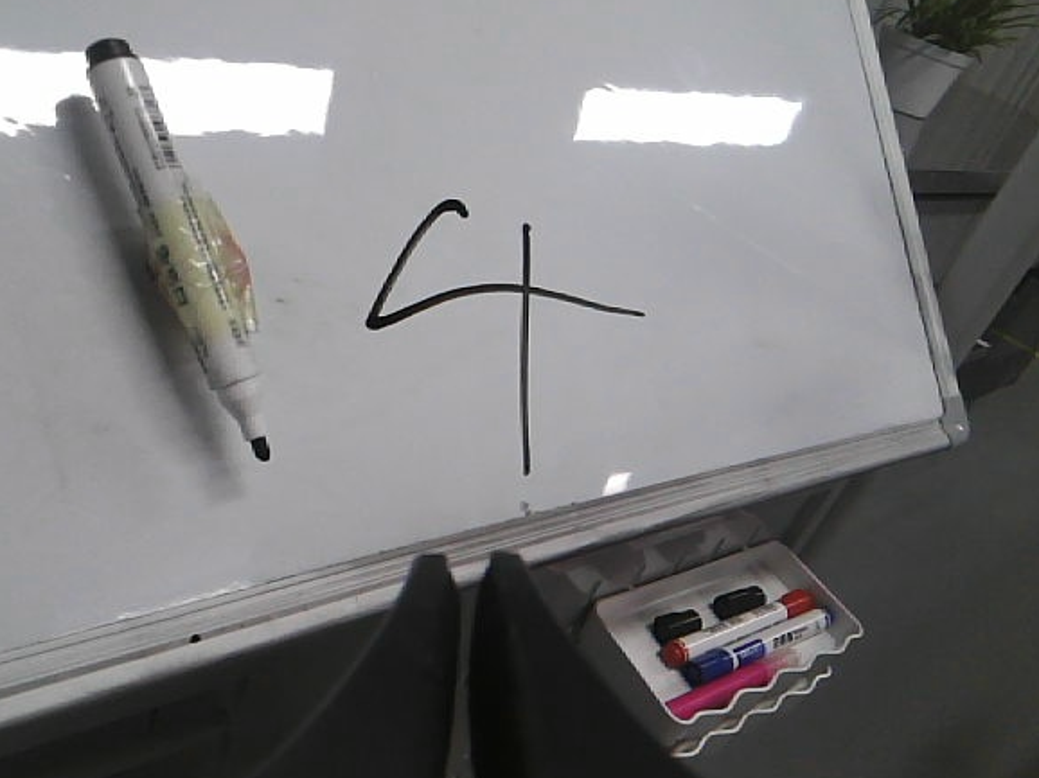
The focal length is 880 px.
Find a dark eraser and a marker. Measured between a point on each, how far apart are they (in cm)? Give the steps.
Dark eraser: at (748, 599), depth ≈ 61.7 cm
Marker: at (196, 263), depth ≈ 26.5 cm
Difference in the image plane ≈ 33.4 cm
Depth difference = 61.7 - 26.5 = 35.2 cm
Straight-line distance = √(difference in the image plane² + depth difference²) = √(33.4² + 35.2²) = 48.5 cm
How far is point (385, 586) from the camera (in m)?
0.305
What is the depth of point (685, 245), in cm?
44.0
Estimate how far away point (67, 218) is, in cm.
26.6
